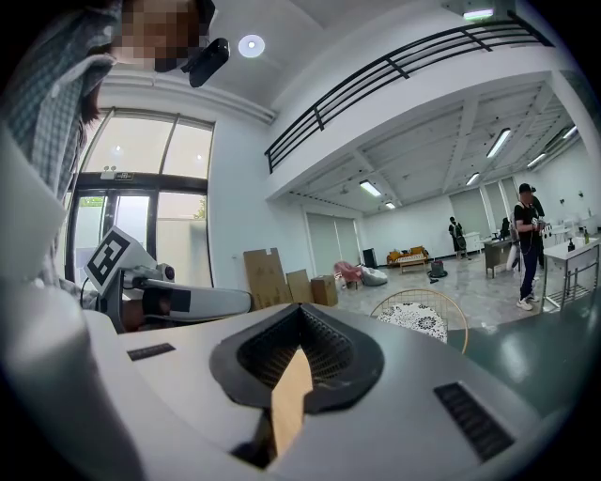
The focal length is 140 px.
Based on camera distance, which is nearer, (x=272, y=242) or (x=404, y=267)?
(x=272, y=242)

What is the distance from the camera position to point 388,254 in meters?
5.500

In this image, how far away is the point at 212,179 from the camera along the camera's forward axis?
2.324 metres

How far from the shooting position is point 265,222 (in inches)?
114.79

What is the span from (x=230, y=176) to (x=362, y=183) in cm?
267.6

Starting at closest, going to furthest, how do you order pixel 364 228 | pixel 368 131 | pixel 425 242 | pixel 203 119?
pixel 368 131, pixel 203 119, pixel 425 242, pixel 364 228

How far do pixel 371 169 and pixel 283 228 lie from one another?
2.215 m

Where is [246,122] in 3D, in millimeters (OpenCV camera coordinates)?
(-1411, -2939, 3005)

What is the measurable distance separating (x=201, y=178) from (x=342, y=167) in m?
2.849

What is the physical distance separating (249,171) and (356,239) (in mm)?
4999

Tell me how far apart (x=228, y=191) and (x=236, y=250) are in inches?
45.07

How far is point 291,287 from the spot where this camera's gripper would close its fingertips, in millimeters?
3045

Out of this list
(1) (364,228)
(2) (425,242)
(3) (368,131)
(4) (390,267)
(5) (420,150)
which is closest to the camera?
(3) (368,131)

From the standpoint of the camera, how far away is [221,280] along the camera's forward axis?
212.3cm

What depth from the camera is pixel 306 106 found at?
2336 millimetres

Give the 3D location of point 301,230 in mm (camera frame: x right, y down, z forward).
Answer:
(34, -117, 3641)

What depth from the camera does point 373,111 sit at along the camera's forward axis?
1.290 m

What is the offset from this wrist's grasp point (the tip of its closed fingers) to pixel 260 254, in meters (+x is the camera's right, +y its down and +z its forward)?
(-0.704, 0.285, 2.353)

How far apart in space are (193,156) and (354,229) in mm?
6115

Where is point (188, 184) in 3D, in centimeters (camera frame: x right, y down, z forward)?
(-215.4, -97.0, 222.5)

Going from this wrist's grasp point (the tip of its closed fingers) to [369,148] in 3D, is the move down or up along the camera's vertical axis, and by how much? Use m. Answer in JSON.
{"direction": "up", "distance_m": 1.522}

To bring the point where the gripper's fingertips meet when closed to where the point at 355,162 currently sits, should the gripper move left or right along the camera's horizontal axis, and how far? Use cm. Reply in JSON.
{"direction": "right", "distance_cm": 105.2}

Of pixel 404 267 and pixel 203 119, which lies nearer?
pixel 203 119

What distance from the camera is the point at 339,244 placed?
500.6 cm

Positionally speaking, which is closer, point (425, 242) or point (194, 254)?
point (194, 254)

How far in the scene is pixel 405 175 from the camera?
9.678ft

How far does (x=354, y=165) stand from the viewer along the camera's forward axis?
100.90 inches
